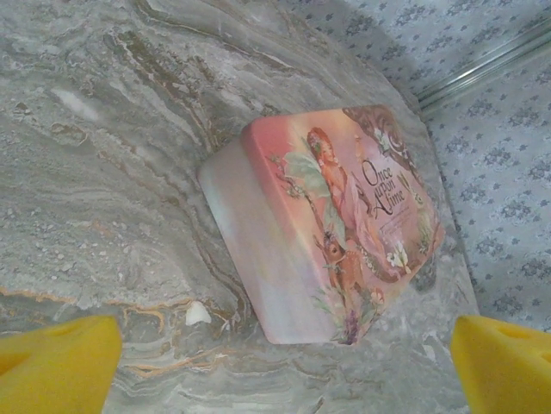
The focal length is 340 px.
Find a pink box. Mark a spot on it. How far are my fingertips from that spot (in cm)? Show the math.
Where the fingertips would meet: pixel (284, 334), depth ≈ 9.3 cm
Pink box: pixel (328, 222), depth ≈ 26.1 cm
Ahead = object depth - fingertip depth = 26.1 - 9.3 = 16.8 cm
Right of the fingertips ≈ 3.6 cm
Down from the fingertips ≈ -2.4 cm
Straight-line distance = sqrt(ahead^2 + right^2 + down^2) = sqrt(16.8^2 + 3.6^2 + (-2.4)^2) = 17.3 cm
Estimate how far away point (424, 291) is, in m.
0.511
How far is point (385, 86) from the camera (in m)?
0.658
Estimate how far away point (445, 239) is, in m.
0.625
